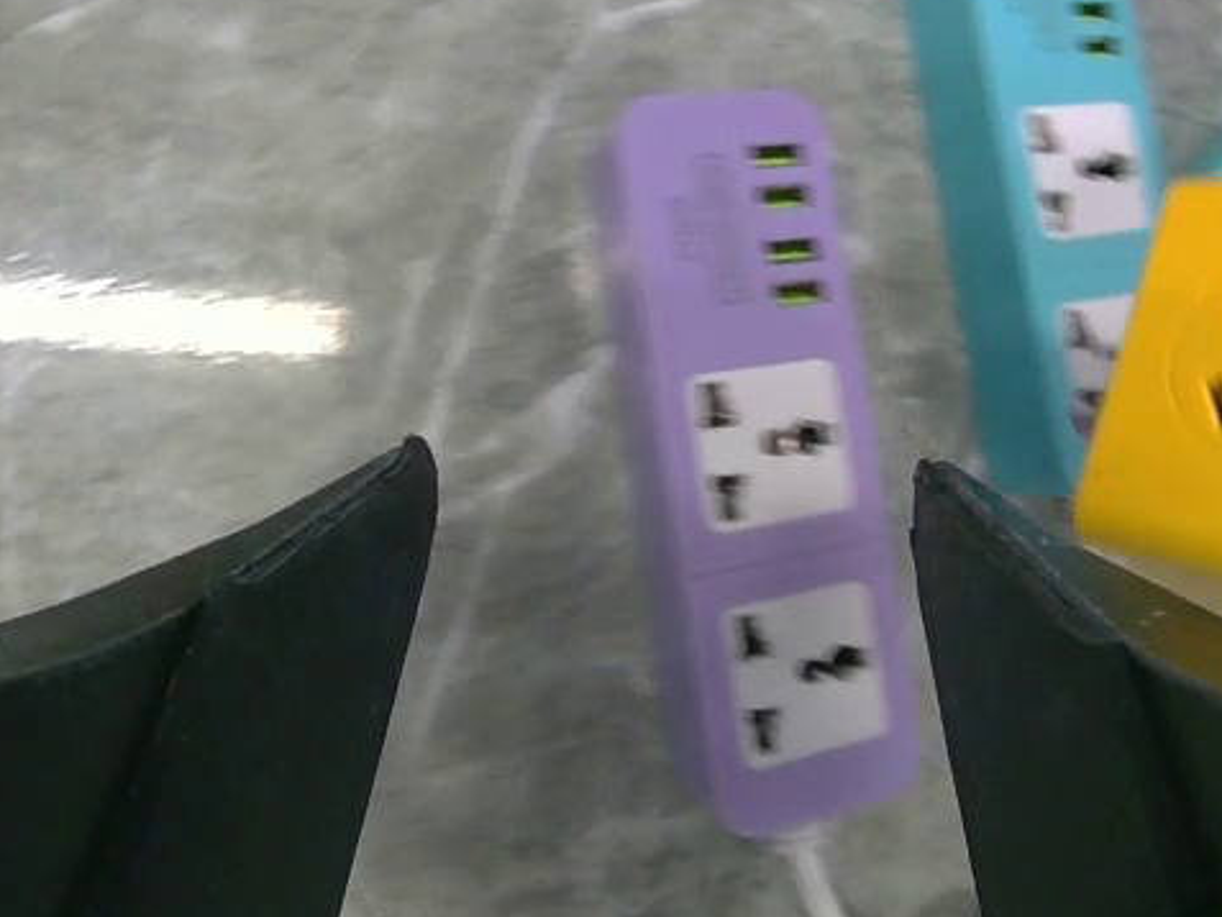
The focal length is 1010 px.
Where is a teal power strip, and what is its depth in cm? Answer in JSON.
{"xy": [1031, 70], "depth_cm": 24.9}
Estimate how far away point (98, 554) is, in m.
0.199
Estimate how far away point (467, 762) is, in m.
0.218
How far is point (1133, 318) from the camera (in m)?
0.145
